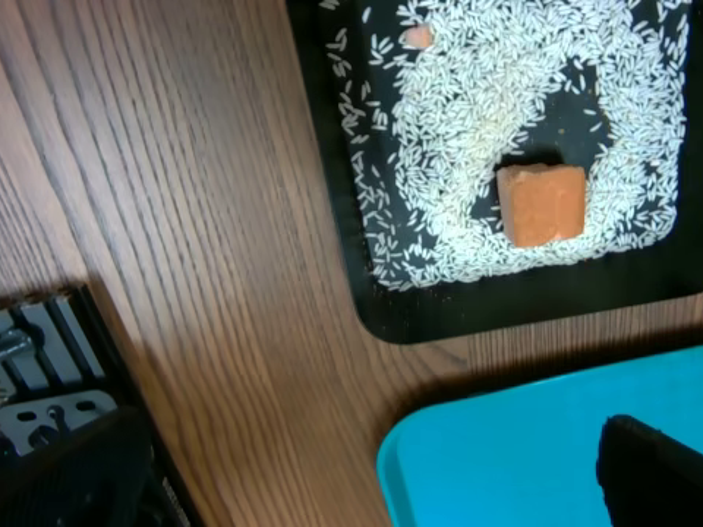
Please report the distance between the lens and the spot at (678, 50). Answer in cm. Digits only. 21.3
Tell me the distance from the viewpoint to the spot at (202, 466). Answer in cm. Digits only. 32.7
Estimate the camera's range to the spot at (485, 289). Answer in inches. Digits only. 10.3
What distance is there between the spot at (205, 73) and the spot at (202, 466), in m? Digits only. 0.251
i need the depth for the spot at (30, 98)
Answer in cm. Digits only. 23.3
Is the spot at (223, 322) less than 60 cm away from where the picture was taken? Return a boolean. true
